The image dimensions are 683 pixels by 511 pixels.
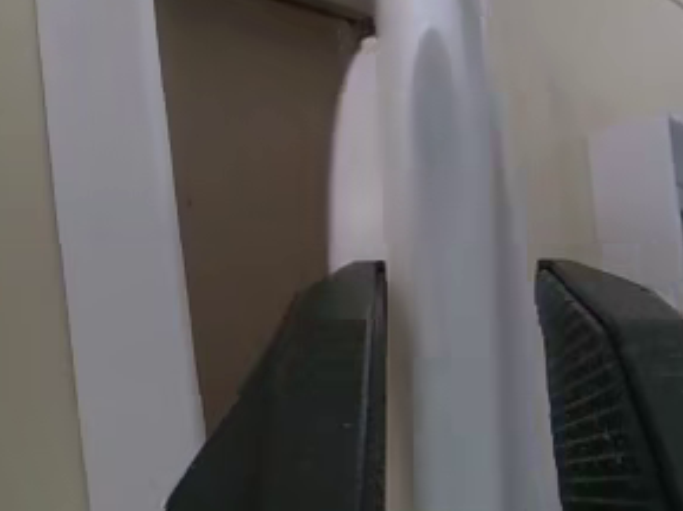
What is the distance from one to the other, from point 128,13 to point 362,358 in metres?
0.063

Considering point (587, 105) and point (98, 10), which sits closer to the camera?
point (98, 10)

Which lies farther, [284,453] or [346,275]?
[346,275]

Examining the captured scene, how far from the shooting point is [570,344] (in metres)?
0.084

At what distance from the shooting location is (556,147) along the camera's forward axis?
27.5cm

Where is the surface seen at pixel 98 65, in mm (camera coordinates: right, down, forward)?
(-32, -25, 122)

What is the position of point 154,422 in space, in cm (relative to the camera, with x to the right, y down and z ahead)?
(-2.3, 2.0, 11.7)

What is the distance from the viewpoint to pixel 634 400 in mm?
69

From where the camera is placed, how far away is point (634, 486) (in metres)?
0.066

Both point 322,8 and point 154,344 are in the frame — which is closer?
point 154,344

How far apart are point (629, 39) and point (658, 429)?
0.307 metres

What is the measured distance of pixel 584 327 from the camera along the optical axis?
3.18 inches

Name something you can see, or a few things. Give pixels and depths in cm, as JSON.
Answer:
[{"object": "white box", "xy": [105, 256], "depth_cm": 12.2}]

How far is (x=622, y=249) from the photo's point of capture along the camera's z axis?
0.285 meters

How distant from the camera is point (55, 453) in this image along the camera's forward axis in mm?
121

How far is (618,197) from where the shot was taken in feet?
0.943

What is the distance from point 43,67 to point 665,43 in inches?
12.40

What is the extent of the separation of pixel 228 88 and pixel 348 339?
85 mm
